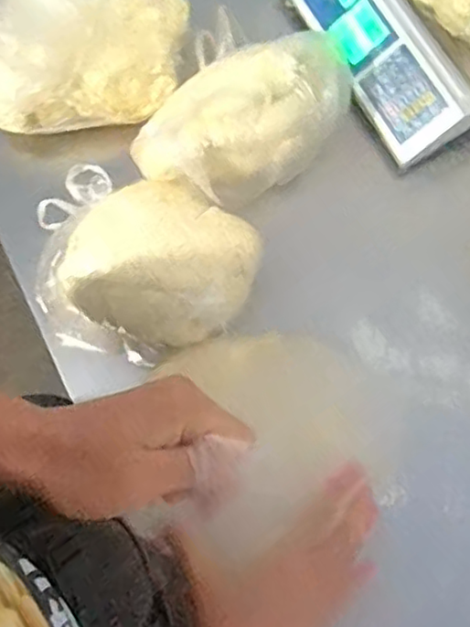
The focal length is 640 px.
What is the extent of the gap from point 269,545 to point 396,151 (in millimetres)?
517

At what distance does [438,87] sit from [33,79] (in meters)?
0.485

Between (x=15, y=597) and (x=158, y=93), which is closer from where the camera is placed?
(x=15, y=597)

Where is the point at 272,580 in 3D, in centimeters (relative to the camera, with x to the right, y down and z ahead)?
(3.1, 20.0, 50.7)

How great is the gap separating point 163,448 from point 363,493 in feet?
0.796

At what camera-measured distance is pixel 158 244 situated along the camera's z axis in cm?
67.1

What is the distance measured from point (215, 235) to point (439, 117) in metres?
0.326

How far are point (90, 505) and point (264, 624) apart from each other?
21.0cm

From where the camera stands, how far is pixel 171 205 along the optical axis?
72.2 centimetres

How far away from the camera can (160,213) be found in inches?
27.89

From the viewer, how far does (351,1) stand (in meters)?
0.816

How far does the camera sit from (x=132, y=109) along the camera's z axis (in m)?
0.802

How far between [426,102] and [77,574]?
64.7 centimetres

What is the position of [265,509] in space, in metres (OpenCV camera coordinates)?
(0.026, 0.150, 0.517)

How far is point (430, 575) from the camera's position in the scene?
2.306 ft

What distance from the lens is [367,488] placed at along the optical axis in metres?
0.537

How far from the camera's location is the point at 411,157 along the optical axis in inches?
31.09

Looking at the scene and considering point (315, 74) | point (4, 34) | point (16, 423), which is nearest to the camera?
point (16, 423)

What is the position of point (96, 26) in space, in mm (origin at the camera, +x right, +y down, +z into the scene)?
(-160, -338, 737)

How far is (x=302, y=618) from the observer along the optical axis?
0.510 m

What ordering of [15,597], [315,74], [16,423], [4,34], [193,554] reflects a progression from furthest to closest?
[315,74], [4,34], [193,554], [16,423], [15,597]

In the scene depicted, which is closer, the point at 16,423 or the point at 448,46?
the point at 16,423

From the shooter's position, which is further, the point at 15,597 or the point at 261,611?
the point at 261,611
